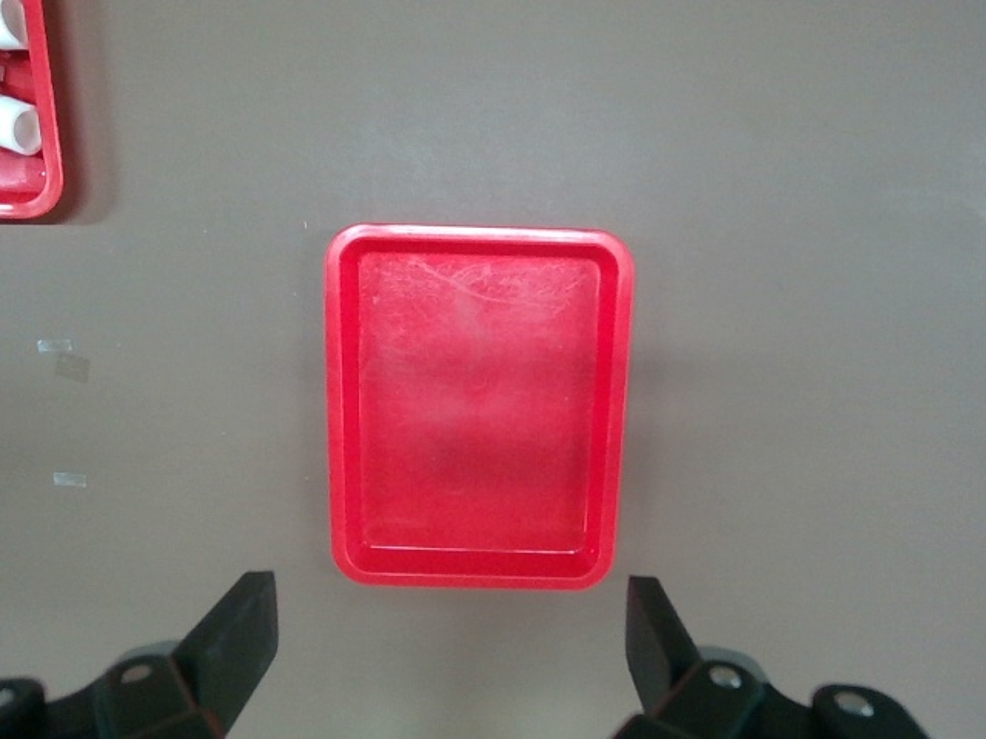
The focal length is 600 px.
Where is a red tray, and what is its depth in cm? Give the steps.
Position in the image: (472, 399)
Opposite edges: (471, 588), (481, 227)
Apparent size = sqrt((481 - 471)^2 + (588 - 227)^2) = 361 px
Physical size ≈ 33.2 cm
Distance = focal length * physical size / apparent size = 600 * 33.2 / 361 = 55.2 cm
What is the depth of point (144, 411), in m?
0.563
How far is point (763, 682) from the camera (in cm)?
10.3
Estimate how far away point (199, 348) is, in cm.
55.1
